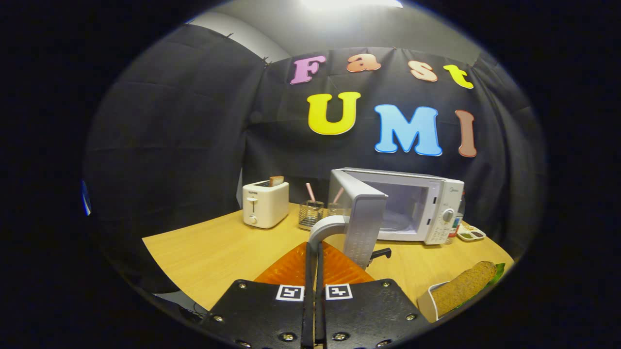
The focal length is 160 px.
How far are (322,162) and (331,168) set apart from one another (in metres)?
0.062

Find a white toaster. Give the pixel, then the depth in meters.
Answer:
(265, 203), 0.509 meters

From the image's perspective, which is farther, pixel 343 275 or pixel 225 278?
pixel 225 278

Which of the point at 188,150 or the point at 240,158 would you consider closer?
the point at 188,150

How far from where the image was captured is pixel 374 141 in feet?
2.384

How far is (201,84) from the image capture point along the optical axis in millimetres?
580

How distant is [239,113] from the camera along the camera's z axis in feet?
3.029

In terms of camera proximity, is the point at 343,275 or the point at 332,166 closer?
the point at 343,275

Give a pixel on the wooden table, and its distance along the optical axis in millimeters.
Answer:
(213,247), 330 millimeters

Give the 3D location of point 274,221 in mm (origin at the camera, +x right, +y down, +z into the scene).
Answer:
(-144, 167, 541)

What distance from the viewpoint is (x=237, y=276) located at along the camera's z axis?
0.244m

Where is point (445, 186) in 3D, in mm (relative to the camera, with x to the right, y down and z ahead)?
(355, 19, 324)

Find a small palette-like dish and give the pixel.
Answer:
(471, 233)

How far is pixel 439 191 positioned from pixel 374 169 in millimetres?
406

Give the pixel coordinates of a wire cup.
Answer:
(310,213)

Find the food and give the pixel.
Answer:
(463, 287)

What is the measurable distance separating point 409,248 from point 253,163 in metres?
1.013

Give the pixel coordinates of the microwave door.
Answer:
(363,220)

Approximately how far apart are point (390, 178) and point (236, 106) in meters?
1.054

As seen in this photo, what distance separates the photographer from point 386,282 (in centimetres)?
6.3

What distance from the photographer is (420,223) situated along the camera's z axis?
15.27 inches

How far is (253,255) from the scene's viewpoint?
34.1 cm

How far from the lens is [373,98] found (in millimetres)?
709
